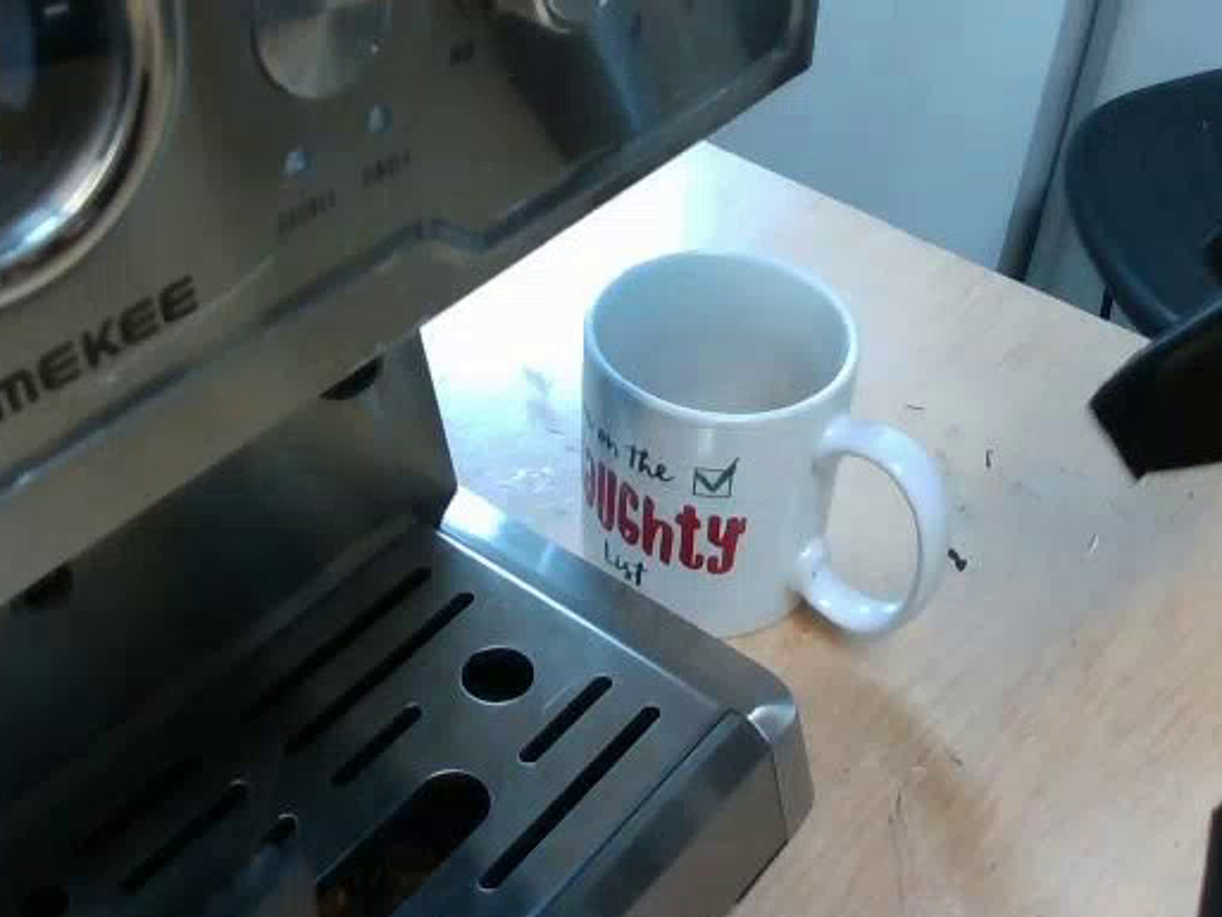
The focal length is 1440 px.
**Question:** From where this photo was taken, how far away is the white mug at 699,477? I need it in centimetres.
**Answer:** about 40.5 centimetres

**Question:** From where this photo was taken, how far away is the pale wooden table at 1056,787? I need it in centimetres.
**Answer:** about 43.4 centimetres

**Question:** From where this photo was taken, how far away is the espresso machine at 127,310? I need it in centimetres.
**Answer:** about 15.2 centimetres

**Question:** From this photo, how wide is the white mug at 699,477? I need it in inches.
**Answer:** about 3.9 inches

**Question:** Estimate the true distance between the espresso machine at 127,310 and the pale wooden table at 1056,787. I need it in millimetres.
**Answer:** about 336 millimetres

